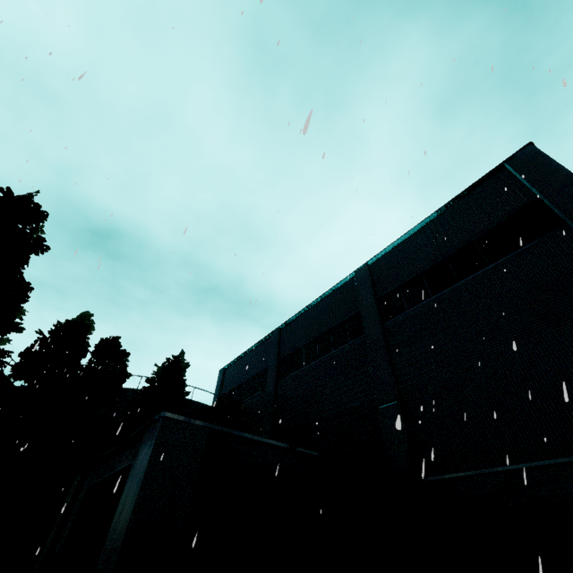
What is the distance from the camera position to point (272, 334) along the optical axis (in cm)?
2066

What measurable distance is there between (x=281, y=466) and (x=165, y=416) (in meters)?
2.96

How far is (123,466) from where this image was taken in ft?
22.7

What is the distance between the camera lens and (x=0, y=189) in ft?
35.9

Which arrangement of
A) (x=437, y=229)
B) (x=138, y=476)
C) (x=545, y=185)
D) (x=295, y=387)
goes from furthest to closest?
(x=295, y=387)
(x=437, y=229)
(x=545, y=185)
(x=138, y=476)

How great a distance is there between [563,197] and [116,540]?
14066 mm

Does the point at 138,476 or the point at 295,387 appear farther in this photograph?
the point at 295,387

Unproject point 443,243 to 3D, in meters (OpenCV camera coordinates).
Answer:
(6.77, -1.83, 12.34)

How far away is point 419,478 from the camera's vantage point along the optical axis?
8.94 metres

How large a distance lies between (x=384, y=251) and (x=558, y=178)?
22.8ft

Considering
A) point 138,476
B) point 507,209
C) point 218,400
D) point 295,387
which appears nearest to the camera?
point 138,476

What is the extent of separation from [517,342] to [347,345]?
701cm

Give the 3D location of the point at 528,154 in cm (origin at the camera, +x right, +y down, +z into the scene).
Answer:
(911, -497, 1078)

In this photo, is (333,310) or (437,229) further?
(333,310)

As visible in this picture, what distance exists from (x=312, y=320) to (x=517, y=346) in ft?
34.9

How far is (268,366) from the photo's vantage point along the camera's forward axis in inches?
768

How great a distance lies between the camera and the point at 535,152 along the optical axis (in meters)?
10.6

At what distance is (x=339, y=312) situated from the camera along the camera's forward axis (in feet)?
52.2

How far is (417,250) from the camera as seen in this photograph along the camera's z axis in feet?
43.9

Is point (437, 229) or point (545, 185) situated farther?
point (437, 229)

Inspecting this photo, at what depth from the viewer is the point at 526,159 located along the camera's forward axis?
35.2 ft

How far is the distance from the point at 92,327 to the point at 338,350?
14501mm

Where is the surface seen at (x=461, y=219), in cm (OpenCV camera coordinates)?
(743, -283, 1216)
